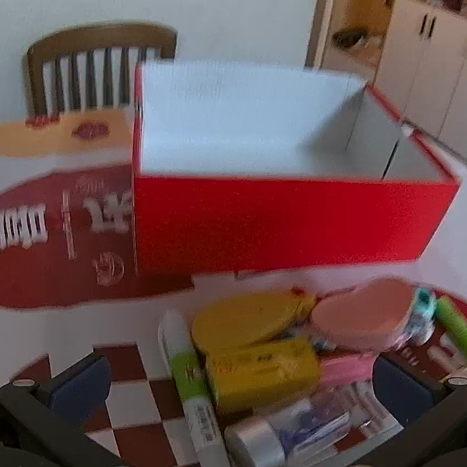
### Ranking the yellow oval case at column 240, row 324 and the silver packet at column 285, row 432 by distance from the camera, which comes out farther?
The yellow oval case

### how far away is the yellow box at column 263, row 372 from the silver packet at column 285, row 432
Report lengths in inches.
~1.6 in

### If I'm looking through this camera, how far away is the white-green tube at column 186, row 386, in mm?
~248 mm

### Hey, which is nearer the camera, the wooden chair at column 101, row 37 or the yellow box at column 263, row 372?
The yellow box

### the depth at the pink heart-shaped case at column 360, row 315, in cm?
~26.6 cm

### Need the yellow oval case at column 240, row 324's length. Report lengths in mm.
~89 mm

